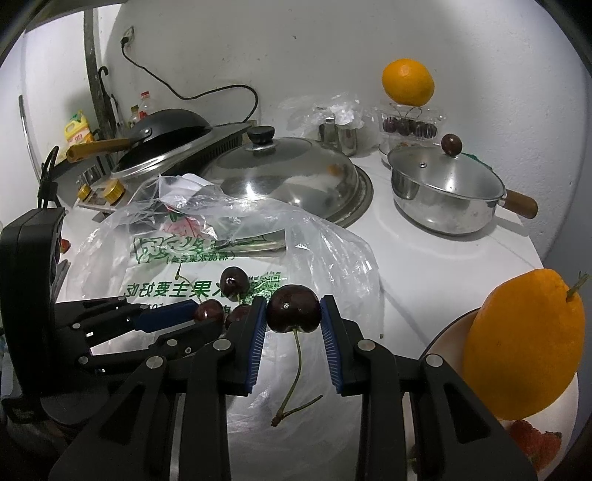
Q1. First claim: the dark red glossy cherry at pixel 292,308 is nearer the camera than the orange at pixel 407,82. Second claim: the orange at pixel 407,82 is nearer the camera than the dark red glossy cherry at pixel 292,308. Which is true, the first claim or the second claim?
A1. the first claim

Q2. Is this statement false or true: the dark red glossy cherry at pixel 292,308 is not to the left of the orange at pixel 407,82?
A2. false

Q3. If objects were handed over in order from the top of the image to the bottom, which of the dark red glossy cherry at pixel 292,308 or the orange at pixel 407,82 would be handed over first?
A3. the orange

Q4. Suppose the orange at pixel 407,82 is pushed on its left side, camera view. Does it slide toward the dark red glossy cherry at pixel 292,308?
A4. no

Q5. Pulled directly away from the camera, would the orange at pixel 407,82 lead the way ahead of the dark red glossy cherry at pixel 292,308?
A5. yes

